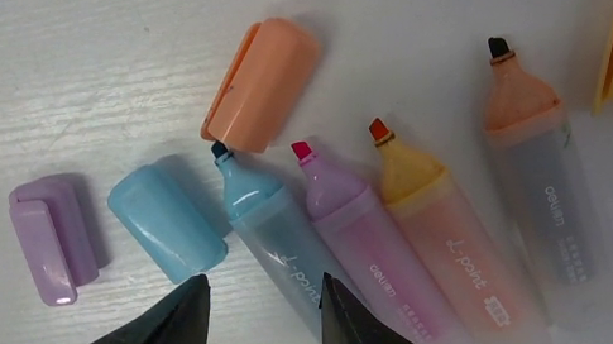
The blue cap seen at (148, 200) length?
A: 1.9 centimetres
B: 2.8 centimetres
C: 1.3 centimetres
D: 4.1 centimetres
D

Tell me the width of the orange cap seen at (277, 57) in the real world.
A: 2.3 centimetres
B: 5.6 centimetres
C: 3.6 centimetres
A

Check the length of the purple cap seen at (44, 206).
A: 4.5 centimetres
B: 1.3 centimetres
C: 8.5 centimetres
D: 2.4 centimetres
A

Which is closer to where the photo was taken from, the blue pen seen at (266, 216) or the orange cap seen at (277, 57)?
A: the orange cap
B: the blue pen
A

